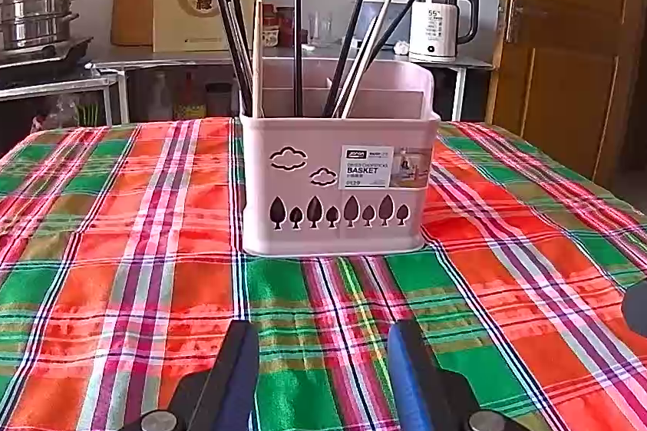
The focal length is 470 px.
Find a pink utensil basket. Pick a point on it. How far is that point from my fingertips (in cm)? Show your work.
Where the fingertips would meet: at (325, 334), depth ≈ 13.1 cm
Pink utensil basket: at (330, 188), depth ≈ 35.1 cm
Forward = object depth - fingertip depth = 35.1 - 13.1 = 22.0 cm
Right of the fingertips ≈ 0.3 cm
Down from the fingertips ≈ -5.2 cm
Straight-line distance = √(forward² + right² + down²) = √(22.0² + 0.3² + (-5.2)²) = 22.6 cm
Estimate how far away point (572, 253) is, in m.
0.378
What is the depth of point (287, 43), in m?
1.539
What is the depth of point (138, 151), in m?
0.561
